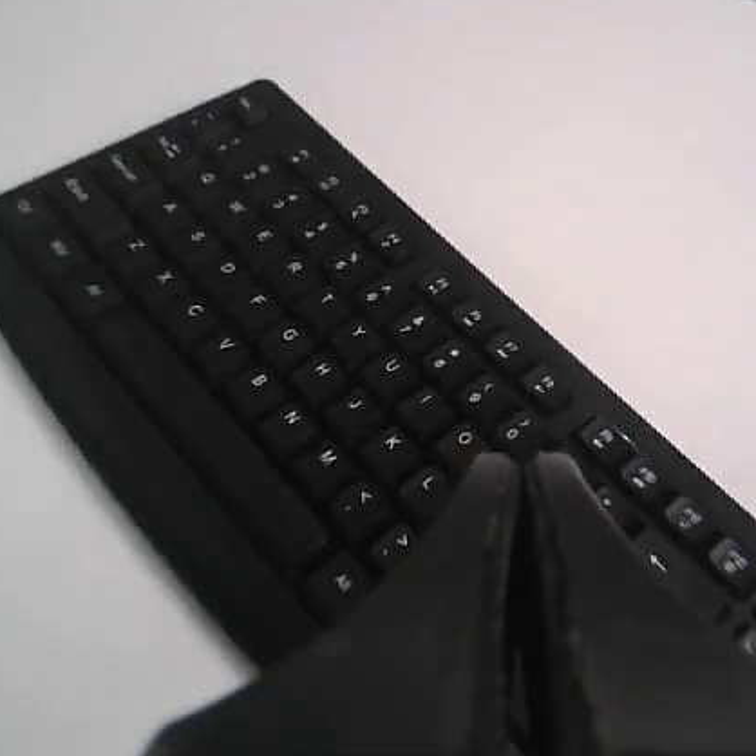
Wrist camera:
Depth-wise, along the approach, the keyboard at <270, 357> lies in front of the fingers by 0.187 metres.
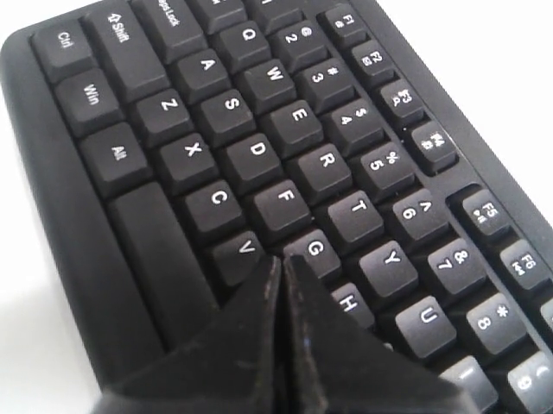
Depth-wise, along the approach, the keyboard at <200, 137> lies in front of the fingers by 0.040 metres.
